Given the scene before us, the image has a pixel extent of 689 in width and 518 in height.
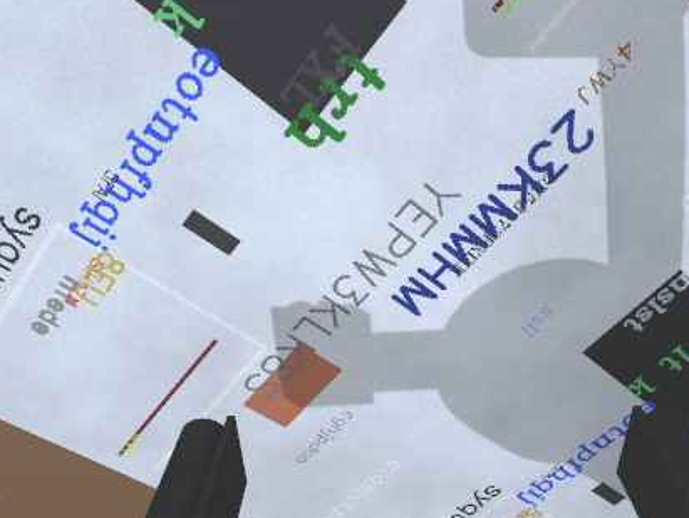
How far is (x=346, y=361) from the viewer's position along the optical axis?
0.172 m

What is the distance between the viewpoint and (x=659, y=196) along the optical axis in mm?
148

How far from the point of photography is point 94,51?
132 mm

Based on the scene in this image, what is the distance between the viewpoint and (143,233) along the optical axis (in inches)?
5.99

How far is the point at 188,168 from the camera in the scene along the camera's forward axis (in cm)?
14.4

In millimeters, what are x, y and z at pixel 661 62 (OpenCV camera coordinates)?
(77, -47, 133)

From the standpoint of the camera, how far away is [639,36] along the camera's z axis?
0.130 meters

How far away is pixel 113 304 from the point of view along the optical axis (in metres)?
0.162

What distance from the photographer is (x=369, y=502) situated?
0.200 m

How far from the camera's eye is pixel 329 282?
15.9 centimetres

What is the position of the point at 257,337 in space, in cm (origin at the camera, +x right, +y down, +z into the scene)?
(-2.5, 2.4, 16.7)
